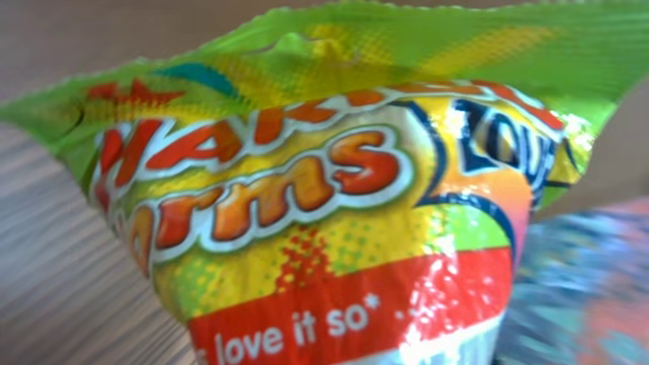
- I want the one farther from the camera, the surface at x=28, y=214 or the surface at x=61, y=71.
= surface at x=61, y=71
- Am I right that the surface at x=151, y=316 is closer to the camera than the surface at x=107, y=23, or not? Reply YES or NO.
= YES
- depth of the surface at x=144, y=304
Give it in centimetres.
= 19.7
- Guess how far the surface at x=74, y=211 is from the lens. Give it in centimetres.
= 18.6
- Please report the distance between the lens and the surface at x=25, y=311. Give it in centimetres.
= 15.9
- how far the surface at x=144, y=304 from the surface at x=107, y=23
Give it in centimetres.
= 20.2
